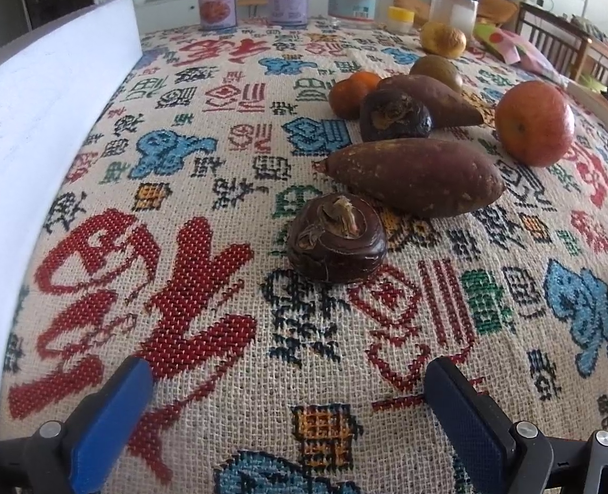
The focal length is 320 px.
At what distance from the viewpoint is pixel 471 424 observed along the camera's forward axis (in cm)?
7.1

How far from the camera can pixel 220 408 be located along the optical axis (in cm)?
10.0

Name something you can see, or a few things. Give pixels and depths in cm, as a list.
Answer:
- dark corm (336, 247): 12.1 cm
- sweet potato (415, 177): 14.2 cm
- cloth (208, 319): 12.2 cm

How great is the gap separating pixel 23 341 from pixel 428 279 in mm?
193

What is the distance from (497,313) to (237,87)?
0.264m

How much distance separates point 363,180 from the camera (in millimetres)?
156

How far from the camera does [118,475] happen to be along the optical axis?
0.078 metres

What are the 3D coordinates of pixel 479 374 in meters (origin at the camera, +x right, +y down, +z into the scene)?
(0.071, 0.050, 0.109)

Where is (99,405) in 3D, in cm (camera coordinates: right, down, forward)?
(-5.6, 4.3, 6.9)

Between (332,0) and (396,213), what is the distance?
0.476 meters

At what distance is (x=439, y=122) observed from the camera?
214 millimetres

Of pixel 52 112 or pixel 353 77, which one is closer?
pixel 52 112

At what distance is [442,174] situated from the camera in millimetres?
137

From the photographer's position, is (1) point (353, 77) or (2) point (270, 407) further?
(1) point (353, 77)

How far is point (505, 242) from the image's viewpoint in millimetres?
156

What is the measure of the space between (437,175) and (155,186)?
0.494ft

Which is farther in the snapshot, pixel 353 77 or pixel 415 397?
pixel 353 77

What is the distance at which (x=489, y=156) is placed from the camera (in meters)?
0.212
